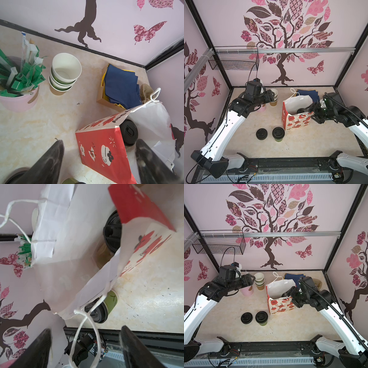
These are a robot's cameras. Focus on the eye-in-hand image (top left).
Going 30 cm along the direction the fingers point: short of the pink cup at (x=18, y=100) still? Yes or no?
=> No
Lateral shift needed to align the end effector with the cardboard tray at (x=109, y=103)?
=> Centering the tool tip on the cardboard tray at (x=109, y=103) calls for a sideways translation of 5.5 cm to the right.
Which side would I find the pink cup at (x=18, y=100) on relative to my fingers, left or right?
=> To grasp the pink cup at (x=18, y=100), the jaws have to slide left.
